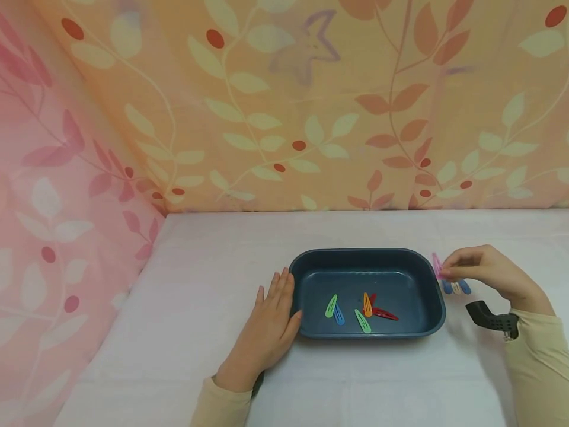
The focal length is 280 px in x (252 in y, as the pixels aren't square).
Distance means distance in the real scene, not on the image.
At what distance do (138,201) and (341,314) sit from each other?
0.46 m

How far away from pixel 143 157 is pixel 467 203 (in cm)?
68.7

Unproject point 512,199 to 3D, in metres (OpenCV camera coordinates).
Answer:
(0.507, -0.036, 0.555)

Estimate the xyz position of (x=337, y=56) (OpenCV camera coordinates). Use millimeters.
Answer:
(74, -243, 379)

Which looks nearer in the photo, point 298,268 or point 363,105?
point 363,105

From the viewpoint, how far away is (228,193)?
24.91 inches

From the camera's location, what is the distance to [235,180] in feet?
1.96

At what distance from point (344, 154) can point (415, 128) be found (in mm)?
134

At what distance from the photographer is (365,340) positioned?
432 millimetres

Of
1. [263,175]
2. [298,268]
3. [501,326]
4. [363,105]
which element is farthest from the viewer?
[263,175]

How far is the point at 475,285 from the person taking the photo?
1.574 feet

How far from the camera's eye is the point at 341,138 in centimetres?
48.5

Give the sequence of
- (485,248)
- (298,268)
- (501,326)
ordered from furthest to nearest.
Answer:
(298,268)
(485,248)
(501,326)

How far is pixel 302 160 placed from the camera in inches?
20.86

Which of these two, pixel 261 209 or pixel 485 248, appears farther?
pixel 261 209

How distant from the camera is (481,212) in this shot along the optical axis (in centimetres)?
59.4

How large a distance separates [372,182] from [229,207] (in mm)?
333

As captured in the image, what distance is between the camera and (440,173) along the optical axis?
0.53 metres

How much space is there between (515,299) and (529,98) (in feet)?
1.12

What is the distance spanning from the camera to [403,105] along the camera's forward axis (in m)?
0.43

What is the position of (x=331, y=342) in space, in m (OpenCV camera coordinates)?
(0.075, 0.227, 0.435)

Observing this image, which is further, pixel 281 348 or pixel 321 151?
pixel 321 151

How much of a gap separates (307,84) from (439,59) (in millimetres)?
190
